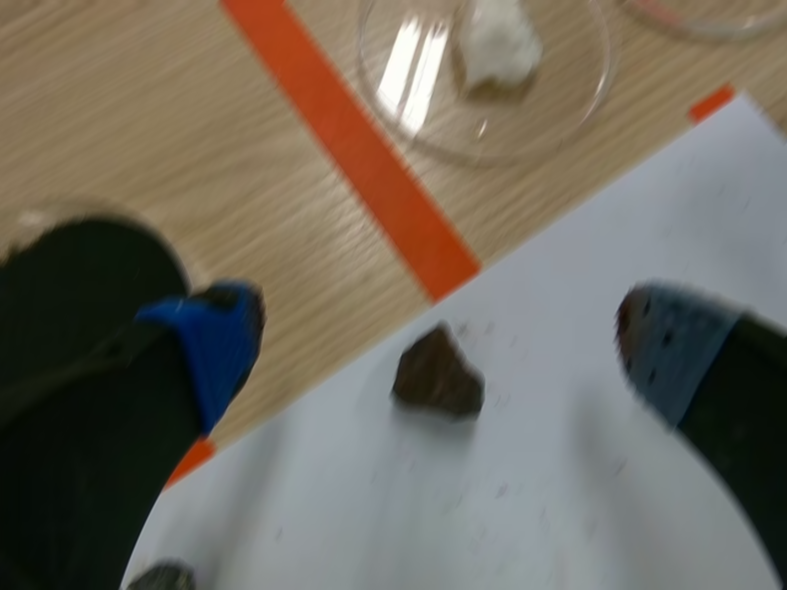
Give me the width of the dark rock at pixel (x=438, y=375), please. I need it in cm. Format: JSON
{"answer_cm": 2.4}
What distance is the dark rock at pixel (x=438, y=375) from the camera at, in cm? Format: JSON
{"answer_cm": 13.4}
